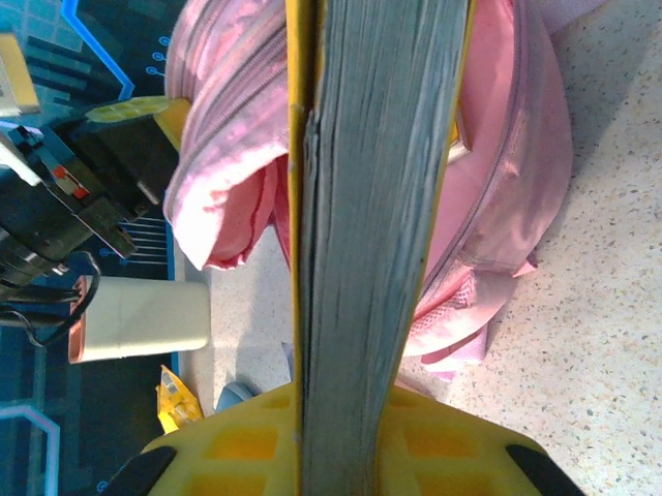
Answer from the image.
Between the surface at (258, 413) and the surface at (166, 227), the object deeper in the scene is the surface at (166, 227).
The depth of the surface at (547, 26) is 11 inches.
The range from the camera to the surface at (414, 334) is 12 inches.
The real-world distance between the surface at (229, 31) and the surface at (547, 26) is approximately 9 inches.
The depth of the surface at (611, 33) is 10 inches.
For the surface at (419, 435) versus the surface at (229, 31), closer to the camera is the surface at (419, 435).
